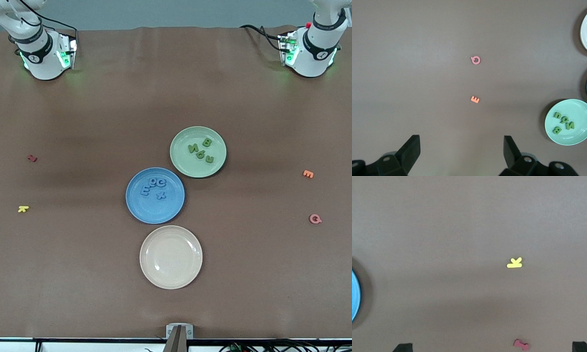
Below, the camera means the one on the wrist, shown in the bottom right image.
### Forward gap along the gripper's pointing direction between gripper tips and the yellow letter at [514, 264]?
44.5 cm

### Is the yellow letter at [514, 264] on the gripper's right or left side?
right

